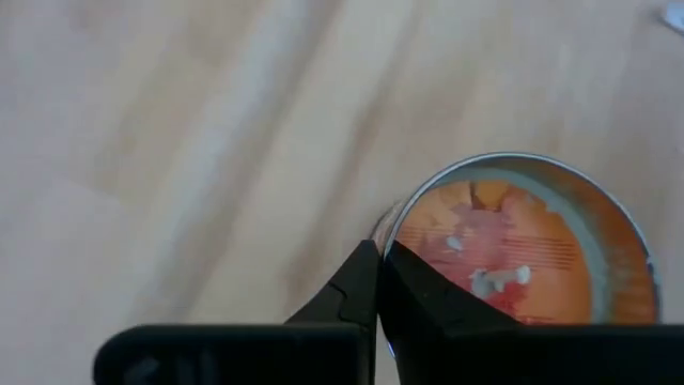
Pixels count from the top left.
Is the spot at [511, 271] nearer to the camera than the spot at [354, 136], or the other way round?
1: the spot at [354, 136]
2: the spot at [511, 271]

2

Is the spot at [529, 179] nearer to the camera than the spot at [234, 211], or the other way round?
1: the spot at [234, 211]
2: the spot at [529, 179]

2

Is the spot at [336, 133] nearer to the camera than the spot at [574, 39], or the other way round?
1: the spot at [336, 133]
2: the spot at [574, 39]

1

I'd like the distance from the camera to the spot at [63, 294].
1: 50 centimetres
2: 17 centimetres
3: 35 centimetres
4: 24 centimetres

2

